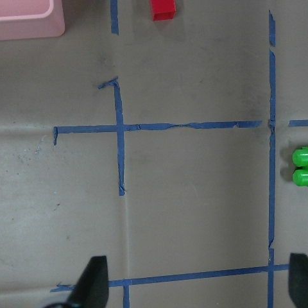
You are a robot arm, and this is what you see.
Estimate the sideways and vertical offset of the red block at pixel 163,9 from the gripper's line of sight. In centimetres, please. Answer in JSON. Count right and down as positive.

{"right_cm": -2.7, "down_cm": -22.4}

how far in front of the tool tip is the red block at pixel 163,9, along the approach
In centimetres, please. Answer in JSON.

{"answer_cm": 26.8}

